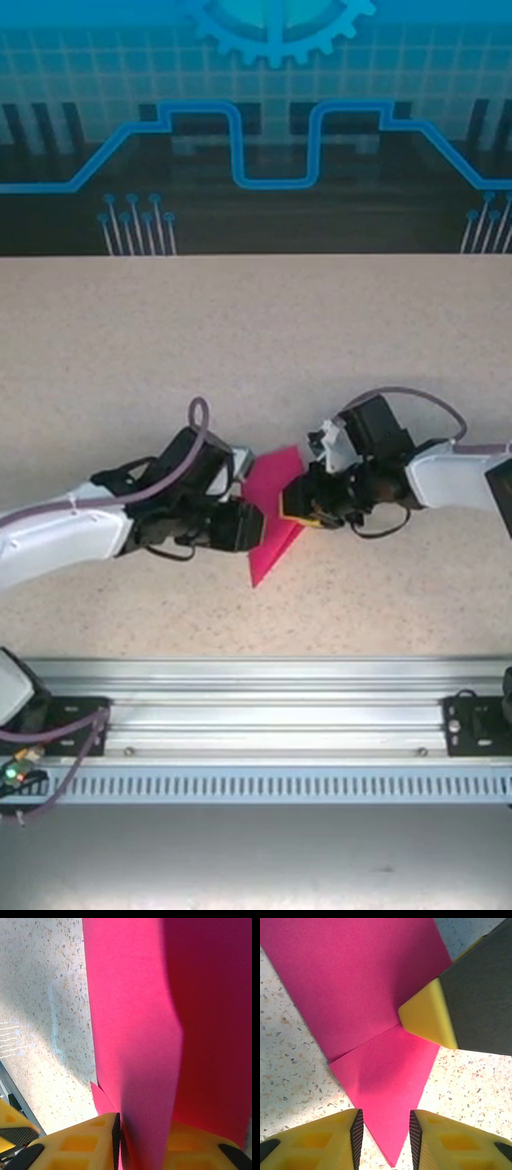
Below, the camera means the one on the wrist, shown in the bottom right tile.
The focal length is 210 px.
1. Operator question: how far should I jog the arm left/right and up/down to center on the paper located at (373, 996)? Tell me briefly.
The move is 1.0 cm left and 3.7 cm up.
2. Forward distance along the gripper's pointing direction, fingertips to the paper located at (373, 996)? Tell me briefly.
Something like 7.3 cm.
